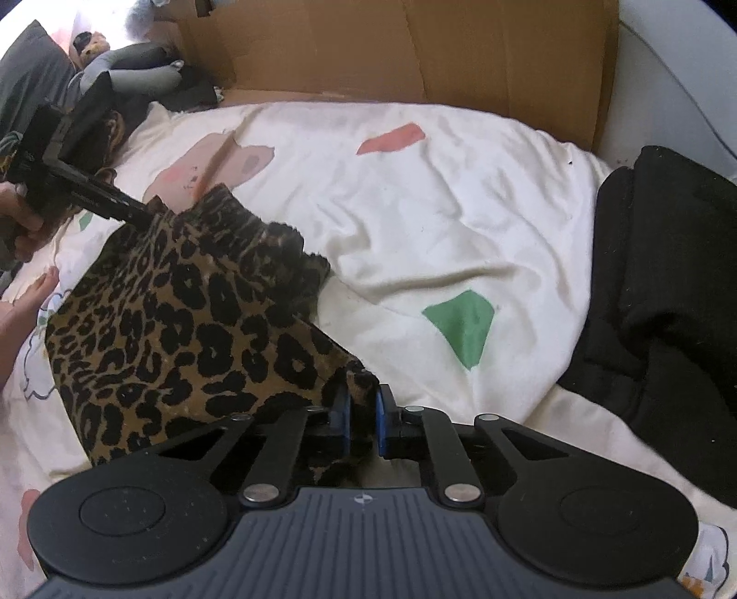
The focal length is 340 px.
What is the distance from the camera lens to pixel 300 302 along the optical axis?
199 millimetres

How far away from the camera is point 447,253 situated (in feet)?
0.710

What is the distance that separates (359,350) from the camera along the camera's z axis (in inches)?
7.42

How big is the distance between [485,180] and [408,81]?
201 millimetres

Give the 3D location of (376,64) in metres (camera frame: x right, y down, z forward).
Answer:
(0.008, -0.307, 0.343)

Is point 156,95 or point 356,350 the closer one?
point 356,350

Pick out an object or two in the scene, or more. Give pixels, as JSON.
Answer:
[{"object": "leopard-print garment", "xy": [184, 323]}]

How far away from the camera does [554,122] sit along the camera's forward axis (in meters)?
0.274

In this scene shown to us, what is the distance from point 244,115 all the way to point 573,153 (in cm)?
41.6

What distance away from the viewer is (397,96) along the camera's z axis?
0.371 m

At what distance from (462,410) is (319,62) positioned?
18.59 inches

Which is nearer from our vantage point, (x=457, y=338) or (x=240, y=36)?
(x=457, y=338)

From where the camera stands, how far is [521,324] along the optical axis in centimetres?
17.8

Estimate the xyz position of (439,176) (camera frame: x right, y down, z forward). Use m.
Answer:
(0.059, -0.113, 0.266)

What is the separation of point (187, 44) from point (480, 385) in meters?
0.830

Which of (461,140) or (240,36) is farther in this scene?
(240,36)

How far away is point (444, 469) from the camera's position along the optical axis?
0.208 ft

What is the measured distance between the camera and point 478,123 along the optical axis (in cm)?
29.2
